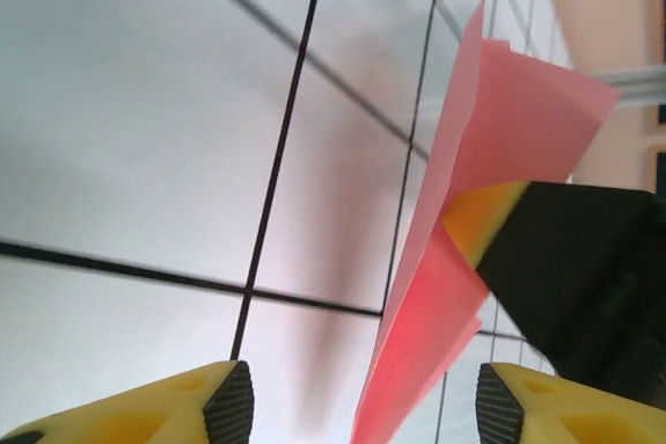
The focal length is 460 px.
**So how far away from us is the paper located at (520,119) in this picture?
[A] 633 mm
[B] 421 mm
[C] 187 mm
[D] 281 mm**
C

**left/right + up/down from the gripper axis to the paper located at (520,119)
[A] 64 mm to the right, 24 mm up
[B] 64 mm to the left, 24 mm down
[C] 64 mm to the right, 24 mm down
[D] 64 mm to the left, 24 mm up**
A

